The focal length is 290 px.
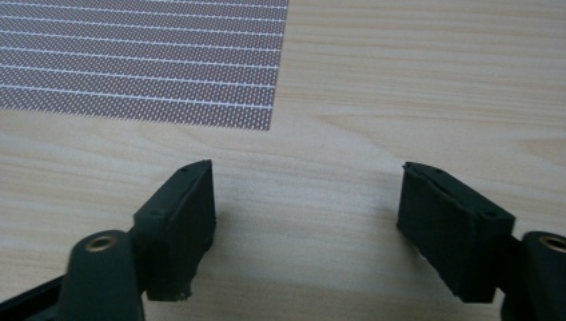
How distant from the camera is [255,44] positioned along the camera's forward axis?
0.157 metres

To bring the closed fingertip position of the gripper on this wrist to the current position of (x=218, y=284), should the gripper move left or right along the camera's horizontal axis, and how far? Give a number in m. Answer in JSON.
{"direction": "left", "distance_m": 0.030}

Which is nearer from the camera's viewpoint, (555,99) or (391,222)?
(391,222)

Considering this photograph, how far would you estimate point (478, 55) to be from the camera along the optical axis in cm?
15.4

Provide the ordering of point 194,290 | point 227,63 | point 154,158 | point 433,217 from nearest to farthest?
point 433,217, point 194,290, point 154,158, point 227,63

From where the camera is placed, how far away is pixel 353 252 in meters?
0.102

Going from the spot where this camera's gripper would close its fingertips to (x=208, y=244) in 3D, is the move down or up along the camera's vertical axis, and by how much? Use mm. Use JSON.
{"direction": "down", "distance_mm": 20}

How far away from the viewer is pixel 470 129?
5.11 inches

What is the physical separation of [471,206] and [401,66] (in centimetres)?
10.6

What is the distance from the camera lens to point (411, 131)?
0.129 meters

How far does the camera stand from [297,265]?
100 mm

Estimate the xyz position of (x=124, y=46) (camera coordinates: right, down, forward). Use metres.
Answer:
(-0.085, -0.063, 0.157)

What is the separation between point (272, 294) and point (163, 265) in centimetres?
4.5

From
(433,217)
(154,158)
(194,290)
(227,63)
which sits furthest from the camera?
(227,63)

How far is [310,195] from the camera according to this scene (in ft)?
0.372

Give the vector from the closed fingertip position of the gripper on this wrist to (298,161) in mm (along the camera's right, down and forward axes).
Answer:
(-2, -8, 9)

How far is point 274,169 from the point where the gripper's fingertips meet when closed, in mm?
15

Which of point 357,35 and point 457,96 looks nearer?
point 457,96

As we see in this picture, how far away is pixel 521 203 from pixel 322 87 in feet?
0.312

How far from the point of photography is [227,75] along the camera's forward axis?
0.478 feet

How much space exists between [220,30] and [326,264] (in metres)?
0.136

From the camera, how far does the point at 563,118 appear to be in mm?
133

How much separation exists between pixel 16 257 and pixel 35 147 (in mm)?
48

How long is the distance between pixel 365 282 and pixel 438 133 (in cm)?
7.5

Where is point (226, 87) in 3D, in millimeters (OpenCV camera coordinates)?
(-27, -36, 142)

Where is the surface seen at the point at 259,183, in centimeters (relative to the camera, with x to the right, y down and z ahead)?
(-0.9, 0.9, 11.6)
